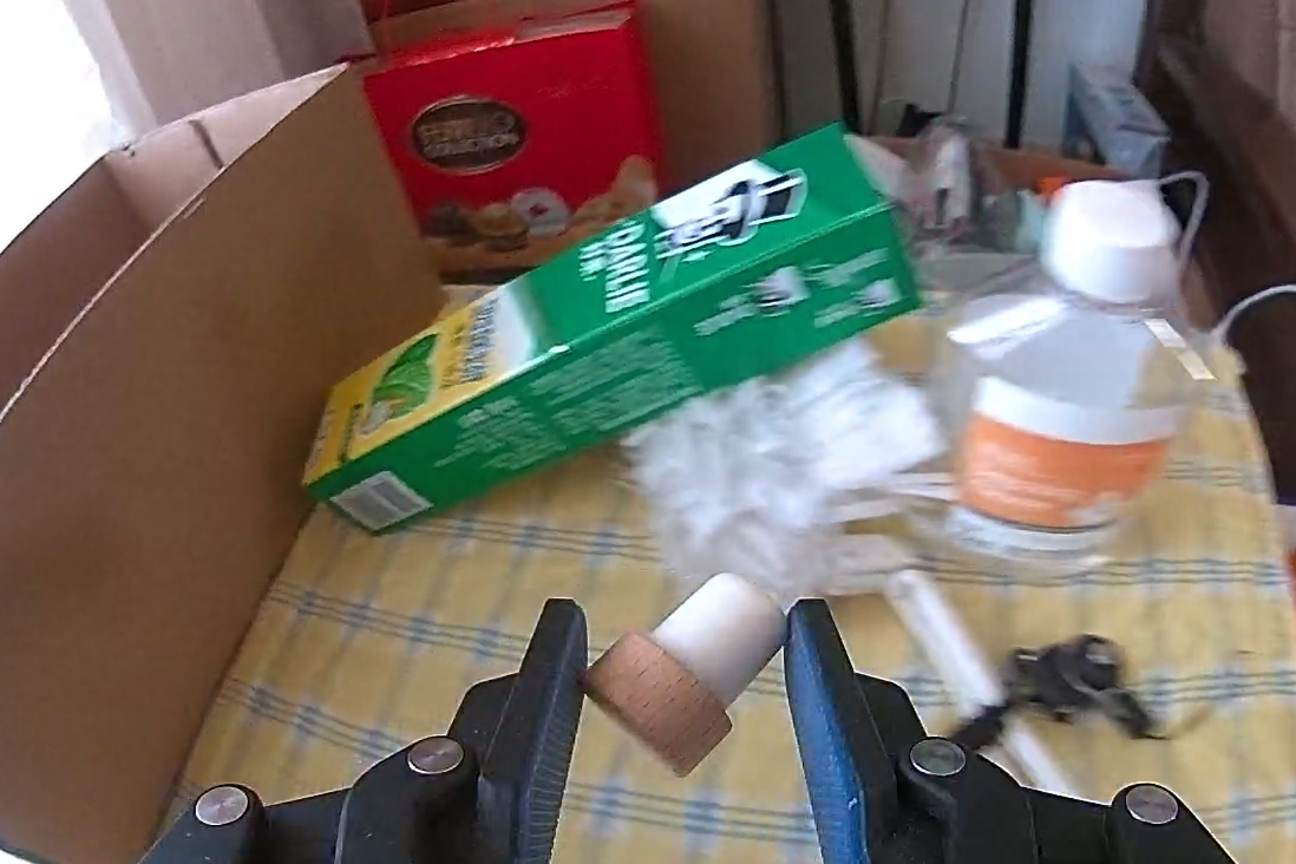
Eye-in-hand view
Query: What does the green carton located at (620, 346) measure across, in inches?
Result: 2.7
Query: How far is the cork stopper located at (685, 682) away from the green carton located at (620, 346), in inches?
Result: 5.2
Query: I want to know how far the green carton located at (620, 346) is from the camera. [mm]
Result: 219
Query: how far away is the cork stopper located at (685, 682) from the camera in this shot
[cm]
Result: 10.5
